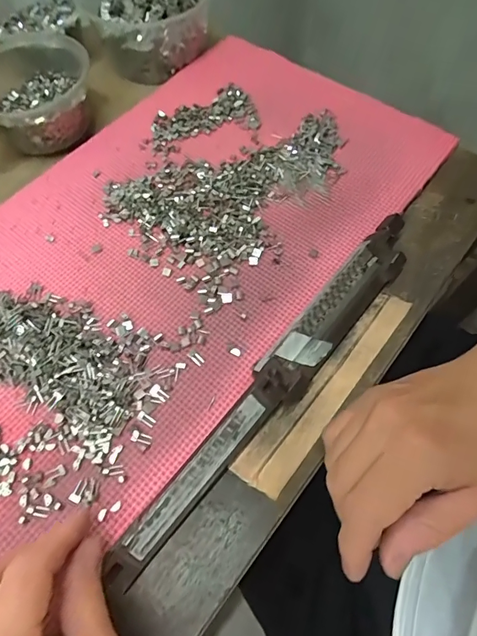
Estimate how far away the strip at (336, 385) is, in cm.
29.2
